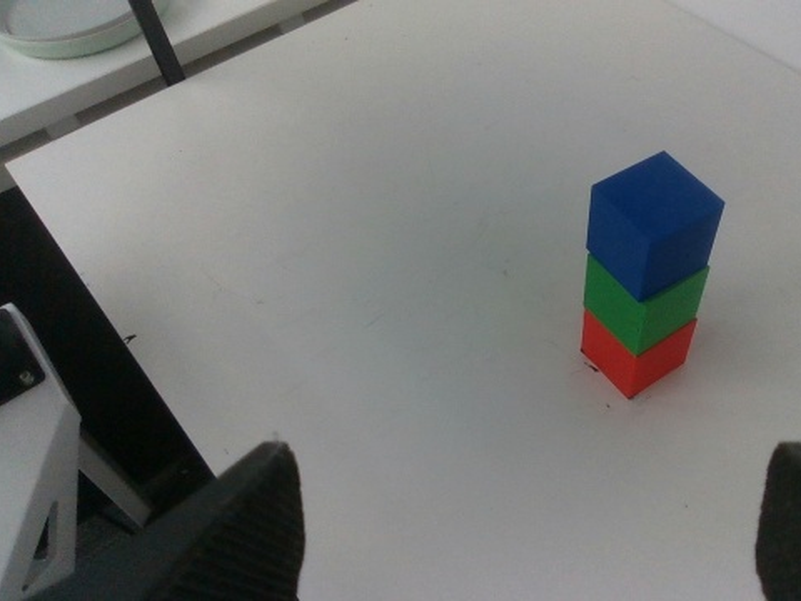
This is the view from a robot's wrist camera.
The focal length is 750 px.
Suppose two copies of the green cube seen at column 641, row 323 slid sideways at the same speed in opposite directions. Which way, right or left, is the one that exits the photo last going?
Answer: left
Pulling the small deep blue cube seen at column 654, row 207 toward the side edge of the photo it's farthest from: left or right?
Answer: left
